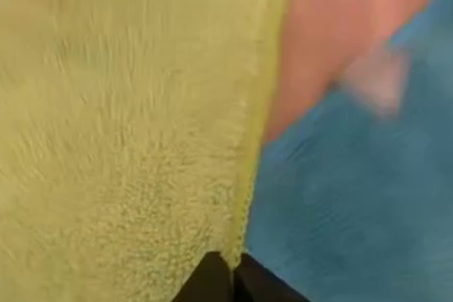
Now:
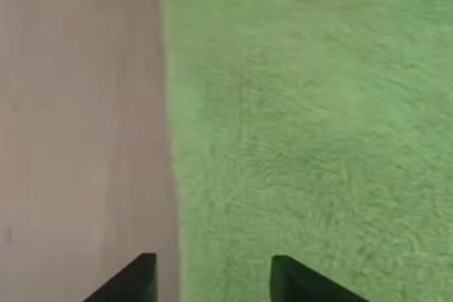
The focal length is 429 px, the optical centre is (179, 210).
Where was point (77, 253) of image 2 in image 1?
out of view
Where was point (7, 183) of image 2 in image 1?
out of view
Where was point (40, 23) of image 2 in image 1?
out of view
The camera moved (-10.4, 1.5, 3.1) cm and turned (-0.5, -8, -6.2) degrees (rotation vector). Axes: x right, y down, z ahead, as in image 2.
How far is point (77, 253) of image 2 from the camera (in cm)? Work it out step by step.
In image 1: out of view, so can't triangulate
Depth: about 14.7 cm
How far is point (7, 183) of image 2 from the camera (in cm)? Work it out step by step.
In image 1: out of view, so can't triangulate
Depth: about 15.4 cm
